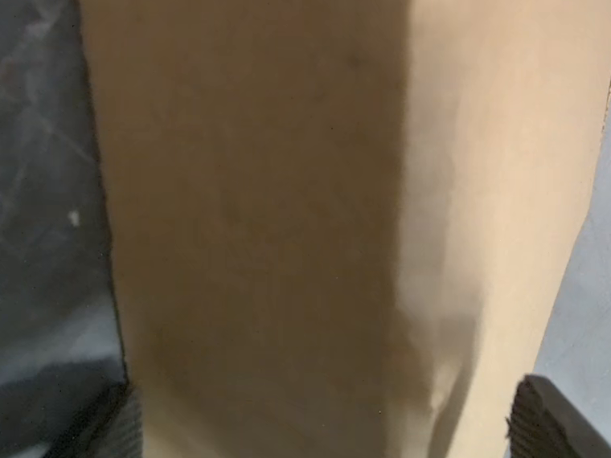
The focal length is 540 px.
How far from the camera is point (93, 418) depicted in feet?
0.315

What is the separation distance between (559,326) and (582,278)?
0.051 meters

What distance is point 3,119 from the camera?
2.72 inches

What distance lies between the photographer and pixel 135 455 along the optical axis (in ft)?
0.357

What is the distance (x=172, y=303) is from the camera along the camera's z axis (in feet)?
0.280

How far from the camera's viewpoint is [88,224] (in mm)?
86

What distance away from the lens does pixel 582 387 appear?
494 millimetres

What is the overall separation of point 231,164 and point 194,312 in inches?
1.02

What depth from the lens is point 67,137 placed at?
0.254ft

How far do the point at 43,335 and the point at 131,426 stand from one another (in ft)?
0.087

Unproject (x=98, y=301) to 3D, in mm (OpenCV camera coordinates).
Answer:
(-33, 10, 93)

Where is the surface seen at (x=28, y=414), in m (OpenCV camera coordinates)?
(-0.041, 0.024, 0.089)

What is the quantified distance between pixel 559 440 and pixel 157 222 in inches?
2.43

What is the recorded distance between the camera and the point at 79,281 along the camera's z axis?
3.47 inches

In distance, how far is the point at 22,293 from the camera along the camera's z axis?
8.1 cm

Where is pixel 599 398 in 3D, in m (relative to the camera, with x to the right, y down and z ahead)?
(0.253, 0.131, 0.490)
